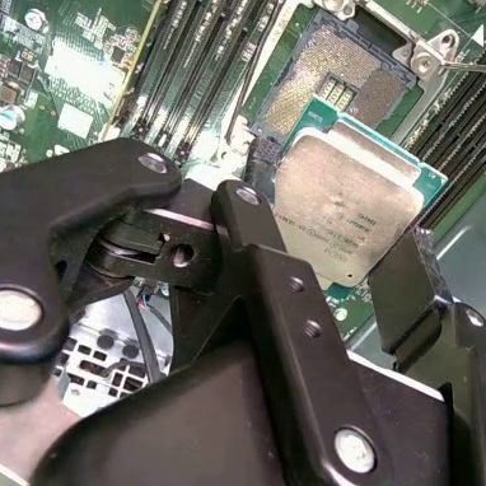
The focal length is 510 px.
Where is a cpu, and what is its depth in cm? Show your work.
Pixel: (351, 213)
Edge pixels: (278, 160), (399, 236)
Apparent size = √((399 − 278)² + (236 − 160)²) = 143 px
Physical size ≈ 4.4 cm
Depth = focal length × physical size / apparent size = 510 × 4.4 / 143 = 15.7 cm
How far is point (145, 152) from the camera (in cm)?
10.8
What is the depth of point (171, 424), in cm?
6.4
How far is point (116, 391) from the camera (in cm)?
31.1
